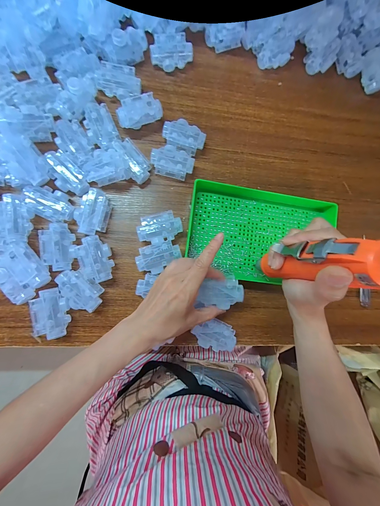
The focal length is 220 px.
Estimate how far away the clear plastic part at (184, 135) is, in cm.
36.1
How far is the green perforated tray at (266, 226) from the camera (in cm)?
36.0
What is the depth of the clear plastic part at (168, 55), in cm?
36.8
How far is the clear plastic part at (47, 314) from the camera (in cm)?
31.3
